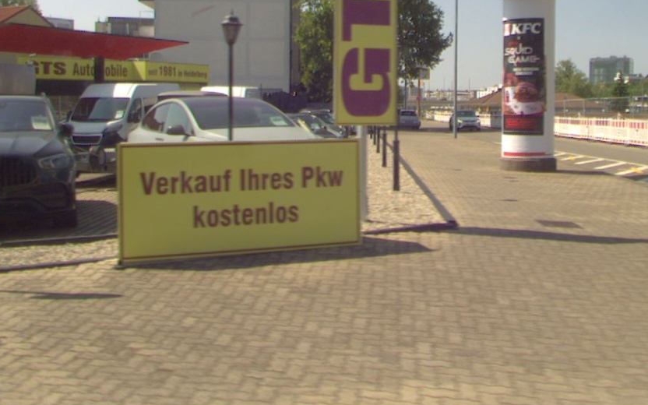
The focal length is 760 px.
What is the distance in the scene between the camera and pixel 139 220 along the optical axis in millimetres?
7191

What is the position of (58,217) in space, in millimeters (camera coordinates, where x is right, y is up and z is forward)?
(-3216, -162, 9415)

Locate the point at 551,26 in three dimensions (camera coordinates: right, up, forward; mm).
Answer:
(5153, 3808, 16884)

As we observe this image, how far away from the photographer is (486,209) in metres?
10.2

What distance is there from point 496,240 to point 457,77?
30.0 metres

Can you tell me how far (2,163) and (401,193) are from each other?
5.64 meters

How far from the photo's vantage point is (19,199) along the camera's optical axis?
8881 millimetres

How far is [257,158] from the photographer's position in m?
7.45

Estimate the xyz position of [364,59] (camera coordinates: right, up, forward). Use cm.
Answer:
(46, 156, 854)

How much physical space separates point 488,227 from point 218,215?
3.24 m

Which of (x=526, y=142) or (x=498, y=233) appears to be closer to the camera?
(x=498, y=233)

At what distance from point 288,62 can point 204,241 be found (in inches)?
1970

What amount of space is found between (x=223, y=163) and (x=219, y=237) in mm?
685

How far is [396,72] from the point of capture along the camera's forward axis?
28.4 ft

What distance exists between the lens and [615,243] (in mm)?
8134

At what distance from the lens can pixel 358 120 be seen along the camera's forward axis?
8.63 meters

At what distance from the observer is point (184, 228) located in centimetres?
731

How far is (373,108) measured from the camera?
863 cm

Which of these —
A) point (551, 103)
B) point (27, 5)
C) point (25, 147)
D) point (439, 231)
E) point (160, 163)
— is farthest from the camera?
point (27, 5)

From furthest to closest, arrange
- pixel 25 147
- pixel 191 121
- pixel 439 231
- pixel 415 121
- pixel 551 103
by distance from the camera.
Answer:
pixel 415 121 > pixel 551 103 > pixel 191 121 > pixel 25 147 > pixel 439 231

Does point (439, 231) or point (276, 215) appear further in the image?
point (439, 231)

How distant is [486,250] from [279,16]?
5042cm

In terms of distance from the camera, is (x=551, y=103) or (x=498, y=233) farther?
(x=551, y=103)
